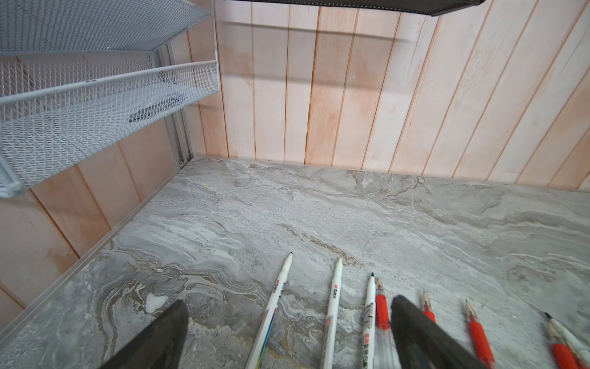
Tell me whether the white marker near (255, 356) is above or below the gripper axis in the wrist view, and how far. (Unit: inches) No need to be exact.
down 4 inches
How far to go forward till I'm level with the white pen near (369, 303), in inches? No need to be exact.
3 inches
Along the gripper's forward direction, how far do the fingertips have left to the red-gripped pen near (478, 335), in inches? No need to be exact.
2 inches
In which direction and by how much should the end effector translate sideways to align with the red-gripped pen near (478, 335), in inches? No need to be exact.
right 7 inches
Would the hand remain short of the white marker near (255, 356) following a 0.5 inches forward move along its axis?
yes
lateral delta fingertips to the white pen near (369, 303)
(Unit: inches) No need to be exact.
right 3 inches
